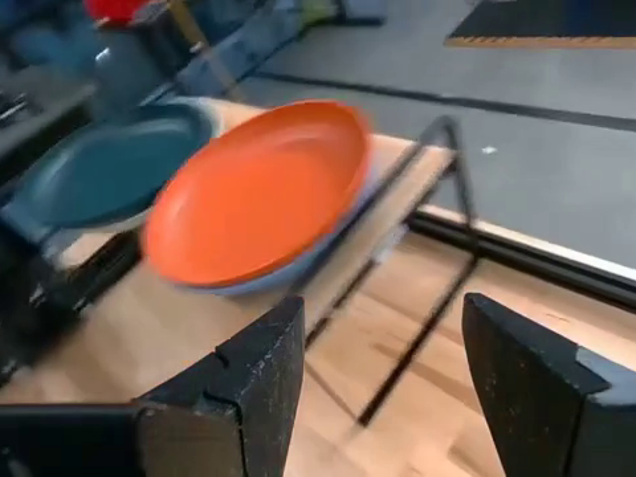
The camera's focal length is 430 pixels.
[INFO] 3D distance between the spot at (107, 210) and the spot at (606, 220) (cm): 148.7
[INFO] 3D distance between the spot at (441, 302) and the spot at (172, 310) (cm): 34.4
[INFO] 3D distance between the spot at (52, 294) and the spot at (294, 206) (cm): 45.9
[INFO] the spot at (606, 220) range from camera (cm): 136.0
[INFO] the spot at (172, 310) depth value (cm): 56.8
